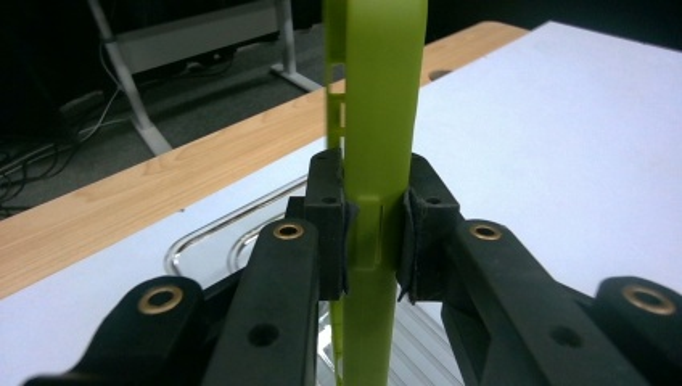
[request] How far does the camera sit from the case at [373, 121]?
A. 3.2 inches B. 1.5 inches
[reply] A.
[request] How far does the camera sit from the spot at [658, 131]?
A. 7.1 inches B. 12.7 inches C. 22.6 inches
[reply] B.
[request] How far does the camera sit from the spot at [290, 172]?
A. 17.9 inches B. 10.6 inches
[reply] B.
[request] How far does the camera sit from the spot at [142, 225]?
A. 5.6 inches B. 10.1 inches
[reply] B.
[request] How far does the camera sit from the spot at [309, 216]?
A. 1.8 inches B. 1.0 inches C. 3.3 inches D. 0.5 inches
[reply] C.
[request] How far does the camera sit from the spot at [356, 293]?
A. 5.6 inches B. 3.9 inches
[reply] B.
